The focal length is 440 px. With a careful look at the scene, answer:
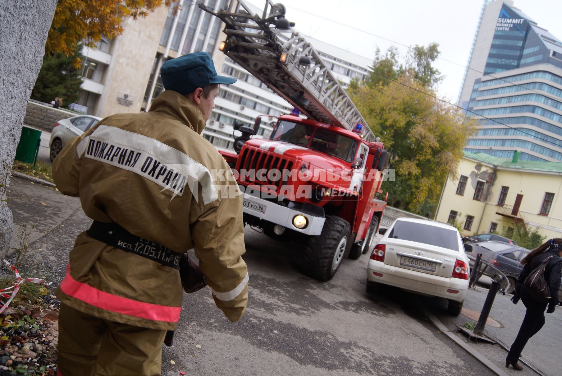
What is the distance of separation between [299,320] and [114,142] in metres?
3.61

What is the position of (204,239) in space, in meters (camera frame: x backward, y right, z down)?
(-1.85, -0.33, 0.22)

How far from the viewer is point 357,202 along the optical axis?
737 cm

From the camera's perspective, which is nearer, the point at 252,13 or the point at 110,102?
the point at 252,13

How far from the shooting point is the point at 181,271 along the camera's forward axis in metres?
2.18

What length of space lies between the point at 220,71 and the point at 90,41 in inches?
1801

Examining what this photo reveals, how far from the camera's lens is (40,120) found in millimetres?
19681

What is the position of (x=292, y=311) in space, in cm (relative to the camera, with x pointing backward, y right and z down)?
(-514, 13, 145)

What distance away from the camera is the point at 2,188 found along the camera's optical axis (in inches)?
129

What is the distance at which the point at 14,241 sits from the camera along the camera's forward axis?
14.0 feet

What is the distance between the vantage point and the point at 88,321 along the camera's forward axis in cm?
187

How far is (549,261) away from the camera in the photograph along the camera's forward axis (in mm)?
5303

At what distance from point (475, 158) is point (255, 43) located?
1525 inches

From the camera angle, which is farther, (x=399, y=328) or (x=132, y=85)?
(x=132, y=85)

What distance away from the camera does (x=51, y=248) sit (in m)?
4.71

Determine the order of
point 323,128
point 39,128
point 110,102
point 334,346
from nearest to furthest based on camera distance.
point 334,346 → point 323,128 → point 39,128 → point 110,102

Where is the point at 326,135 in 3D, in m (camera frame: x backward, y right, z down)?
(-8.07, 0.84, -0.97)

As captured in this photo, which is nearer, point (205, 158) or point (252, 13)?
point (205, 158)

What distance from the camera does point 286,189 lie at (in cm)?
633

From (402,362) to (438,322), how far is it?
217cm

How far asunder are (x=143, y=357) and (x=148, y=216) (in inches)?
23.1

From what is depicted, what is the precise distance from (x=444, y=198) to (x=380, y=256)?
3573 centimetres

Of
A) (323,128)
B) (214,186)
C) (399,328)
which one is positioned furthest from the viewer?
(323,128)
